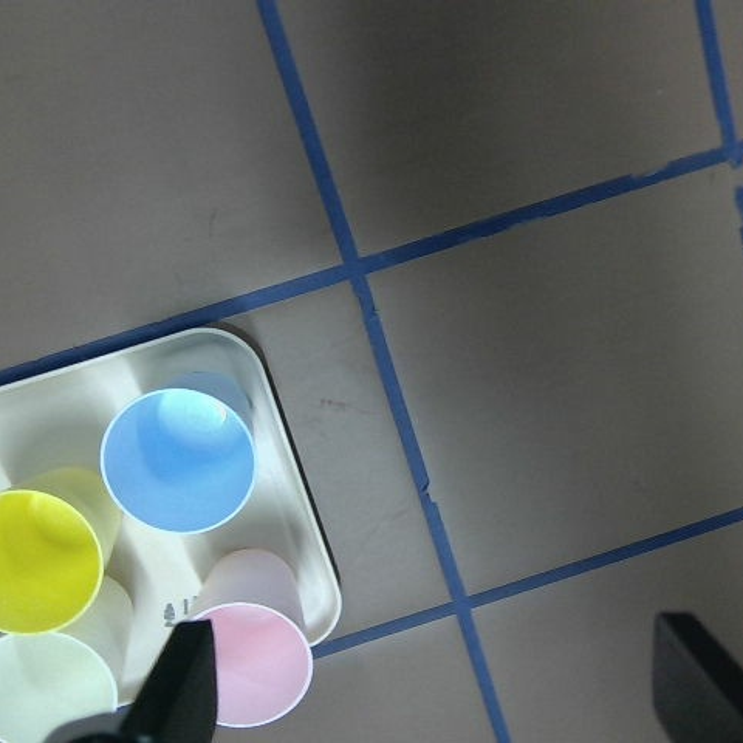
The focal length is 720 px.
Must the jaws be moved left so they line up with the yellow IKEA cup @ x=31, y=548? yep
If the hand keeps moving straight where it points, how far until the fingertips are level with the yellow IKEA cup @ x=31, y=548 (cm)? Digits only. 24.8
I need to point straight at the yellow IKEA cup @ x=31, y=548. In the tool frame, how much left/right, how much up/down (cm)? left: 21.3; down: 7.3
